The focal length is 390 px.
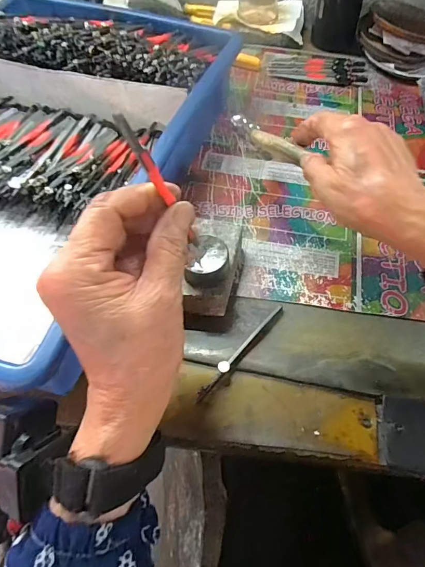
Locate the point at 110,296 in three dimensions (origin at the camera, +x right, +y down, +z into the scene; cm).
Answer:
(-4.6, 0.6, 19.3)

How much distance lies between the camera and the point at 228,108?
482mm

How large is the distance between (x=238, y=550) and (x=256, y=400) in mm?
200

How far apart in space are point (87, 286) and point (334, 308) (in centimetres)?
21.6

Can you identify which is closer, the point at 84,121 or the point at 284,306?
the point at 284,306

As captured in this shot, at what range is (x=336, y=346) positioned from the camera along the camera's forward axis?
1.011 ft

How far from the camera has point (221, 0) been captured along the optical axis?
0.583 metres

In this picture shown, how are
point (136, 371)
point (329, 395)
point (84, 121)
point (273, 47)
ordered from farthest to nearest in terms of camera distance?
point (273, 47) > point (84, 121) > point (329, 395) > point (136, 371)

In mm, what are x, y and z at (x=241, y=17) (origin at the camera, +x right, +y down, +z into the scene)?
(46, -393, 564)

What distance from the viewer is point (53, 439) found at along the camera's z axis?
232 mm

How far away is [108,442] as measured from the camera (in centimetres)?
20.2

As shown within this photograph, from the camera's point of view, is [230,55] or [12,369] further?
[230,55]

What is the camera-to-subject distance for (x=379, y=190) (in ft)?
0.737

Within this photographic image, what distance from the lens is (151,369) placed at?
19.7 centimetres

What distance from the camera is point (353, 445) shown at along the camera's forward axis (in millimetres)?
273

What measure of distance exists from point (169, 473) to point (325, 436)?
28.7 centimetres

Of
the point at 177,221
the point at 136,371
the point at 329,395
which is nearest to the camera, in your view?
the point at 136,371

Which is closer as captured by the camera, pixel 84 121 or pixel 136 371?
pixel 136 371

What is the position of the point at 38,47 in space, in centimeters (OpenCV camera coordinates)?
(-17.0, -23.7, 41.3)

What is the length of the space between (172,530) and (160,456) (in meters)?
0.322

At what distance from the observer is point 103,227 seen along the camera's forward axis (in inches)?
7.69

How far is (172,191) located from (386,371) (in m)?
0.210

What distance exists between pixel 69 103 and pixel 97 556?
1.314ft
